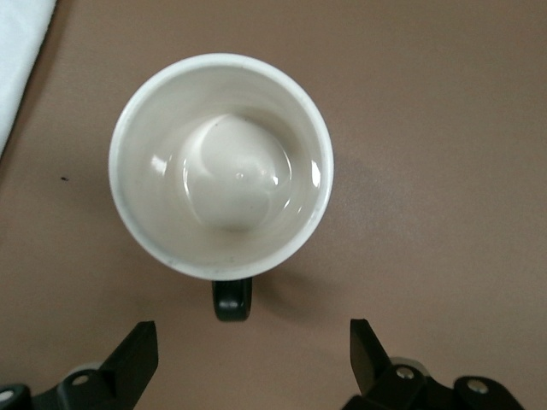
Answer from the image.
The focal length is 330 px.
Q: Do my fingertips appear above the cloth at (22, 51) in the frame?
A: no
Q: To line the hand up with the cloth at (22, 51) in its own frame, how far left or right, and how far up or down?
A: left 15.0 centimeters, up 15.2 centimeters
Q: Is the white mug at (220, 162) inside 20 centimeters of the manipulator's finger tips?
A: yes
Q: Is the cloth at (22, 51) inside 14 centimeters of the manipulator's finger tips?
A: no
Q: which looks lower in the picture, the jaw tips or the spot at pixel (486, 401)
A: the spot at pixel (486, 401)
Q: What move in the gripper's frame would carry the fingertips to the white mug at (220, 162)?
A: left 2.4 centimeters, up 8.2 centimeters, forward 6.3 centimeters
